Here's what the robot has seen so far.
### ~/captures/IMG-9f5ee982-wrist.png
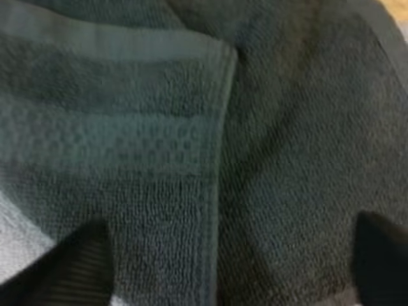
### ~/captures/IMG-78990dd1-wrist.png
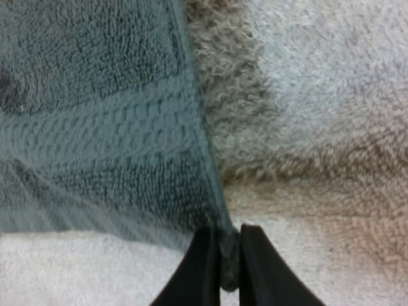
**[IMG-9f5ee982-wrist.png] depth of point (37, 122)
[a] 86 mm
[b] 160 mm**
b

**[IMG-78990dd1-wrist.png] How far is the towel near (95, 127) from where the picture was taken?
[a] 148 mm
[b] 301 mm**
a

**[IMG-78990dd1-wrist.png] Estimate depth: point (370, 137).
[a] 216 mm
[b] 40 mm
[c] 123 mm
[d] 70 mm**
c

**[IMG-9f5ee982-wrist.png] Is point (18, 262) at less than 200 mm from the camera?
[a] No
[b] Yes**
b

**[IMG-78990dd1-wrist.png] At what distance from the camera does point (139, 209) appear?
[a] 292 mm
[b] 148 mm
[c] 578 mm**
b

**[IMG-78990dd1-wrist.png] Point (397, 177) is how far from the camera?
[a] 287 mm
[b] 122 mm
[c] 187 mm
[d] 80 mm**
b

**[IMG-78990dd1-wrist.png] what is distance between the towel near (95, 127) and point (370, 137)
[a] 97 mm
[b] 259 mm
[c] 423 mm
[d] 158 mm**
a

